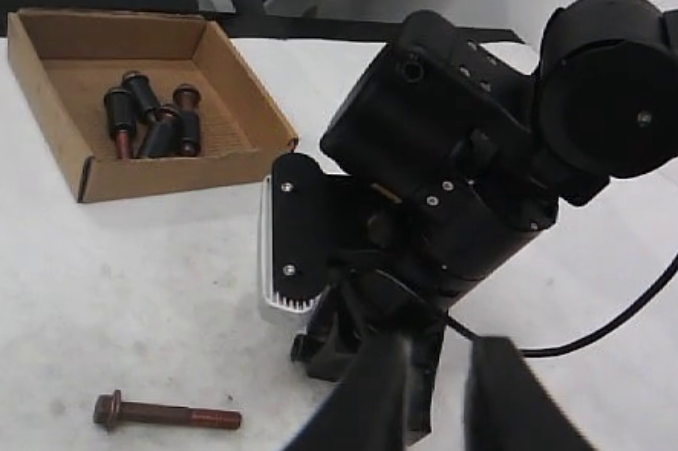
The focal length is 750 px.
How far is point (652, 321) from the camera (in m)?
0.662
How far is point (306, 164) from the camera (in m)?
0.353
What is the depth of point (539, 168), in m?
0.322
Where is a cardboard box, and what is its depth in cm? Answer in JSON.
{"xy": [69, 54], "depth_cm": 57.5}
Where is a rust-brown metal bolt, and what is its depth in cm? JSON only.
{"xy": [114, 410], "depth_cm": 37.9}
